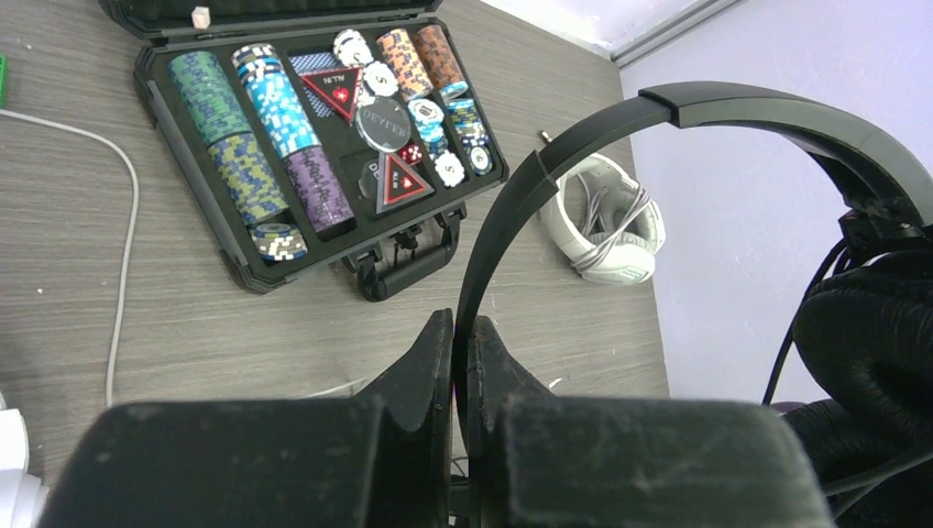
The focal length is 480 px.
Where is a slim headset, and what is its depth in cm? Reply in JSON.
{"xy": [859, 332], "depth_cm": 13.0}
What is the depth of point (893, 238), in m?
0.120
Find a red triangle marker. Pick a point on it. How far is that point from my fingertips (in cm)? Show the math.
Where the fingertips would meet: pixel (458, 324), depth ≈ 14.9 cm
Red triangle marker: pixel (335, 83), depth ≈ 44.9 cm
Forward = object depth - fingertip depth = 44.9 - 14.9 = 30.0 cm
Right of the fingertips ≈ -12.2 cm
Down from the fingertips ≈ -19.2 cm
Total distance = √(forward² + right² + down²) = √(30.0² + (-12.2)² + (-19.2)²) = 37.6 cm
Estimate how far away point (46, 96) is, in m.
0.357
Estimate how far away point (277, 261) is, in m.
0.393
